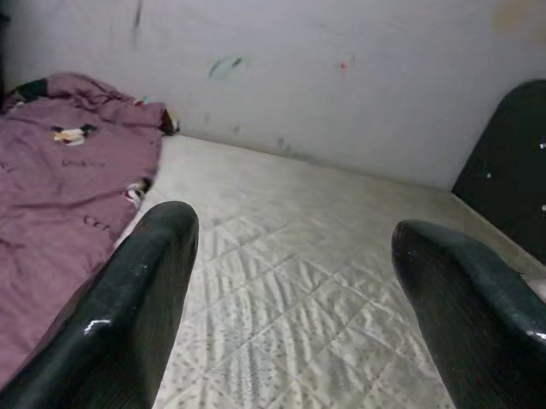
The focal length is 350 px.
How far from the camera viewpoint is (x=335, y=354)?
576mm

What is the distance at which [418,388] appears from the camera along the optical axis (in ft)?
1.83

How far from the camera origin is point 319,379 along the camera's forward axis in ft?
1.72

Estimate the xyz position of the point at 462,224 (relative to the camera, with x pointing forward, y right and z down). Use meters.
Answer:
(1.263, 0.685, 0.080)

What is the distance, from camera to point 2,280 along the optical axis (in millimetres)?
501

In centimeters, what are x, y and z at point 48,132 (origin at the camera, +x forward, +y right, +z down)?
(91.7, -60.5, -18.7)

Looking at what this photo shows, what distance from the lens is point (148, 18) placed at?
1.10 metres

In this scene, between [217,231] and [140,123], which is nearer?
[217,231]

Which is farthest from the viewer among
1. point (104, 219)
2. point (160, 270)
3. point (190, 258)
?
point (104, 219)

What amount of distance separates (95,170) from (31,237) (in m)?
0.28

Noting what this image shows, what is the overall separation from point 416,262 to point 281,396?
471 millimetres

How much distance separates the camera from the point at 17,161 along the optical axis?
777 millimetres

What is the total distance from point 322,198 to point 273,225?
286 mm

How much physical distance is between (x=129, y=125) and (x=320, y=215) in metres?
0.66

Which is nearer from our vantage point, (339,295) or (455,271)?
(455,271)

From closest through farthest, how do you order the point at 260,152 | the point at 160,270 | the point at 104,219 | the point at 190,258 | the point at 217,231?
1. the point at 160,270
2. the point at 190,258
3. the point at 104,219
4. the point at 217,231
5. the point at 260,152

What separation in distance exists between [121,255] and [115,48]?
1280 mm

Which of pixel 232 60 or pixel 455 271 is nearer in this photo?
pixel 455 271

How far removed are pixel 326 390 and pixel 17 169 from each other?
768 mm

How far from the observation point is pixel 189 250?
0.09 meters

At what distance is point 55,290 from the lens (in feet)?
1.66

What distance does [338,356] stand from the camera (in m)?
0.57

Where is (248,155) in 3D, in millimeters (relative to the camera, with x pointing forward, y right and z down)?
(1286, -101, -176)
